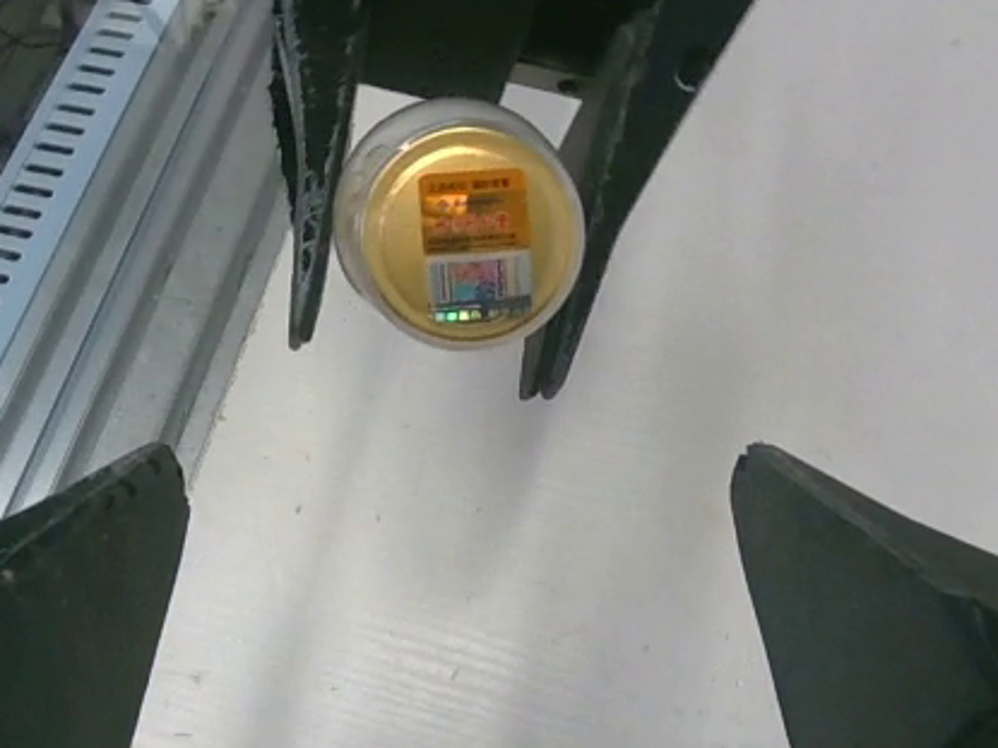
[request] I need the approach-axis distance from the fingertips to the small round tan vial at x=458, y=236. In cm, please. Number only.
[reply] 3.5
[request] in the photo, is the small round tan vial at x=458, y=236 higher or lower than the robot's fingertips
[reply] higher
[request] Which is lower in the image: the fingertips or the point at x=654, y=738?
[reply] the point at x=654, y=738
